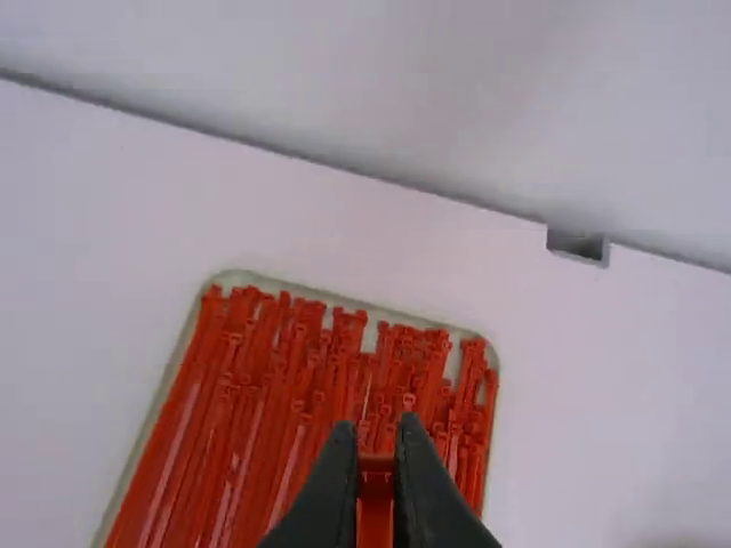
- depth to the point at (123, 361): 346 mm
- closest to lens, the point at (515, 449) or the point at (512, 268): the point at (515, 449)
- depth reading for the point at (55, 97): 427 mm
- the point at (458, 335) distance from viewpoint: 387 mm
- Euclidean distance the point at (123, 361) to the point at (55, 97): 277 mm
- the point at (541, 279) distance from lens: 428 mm
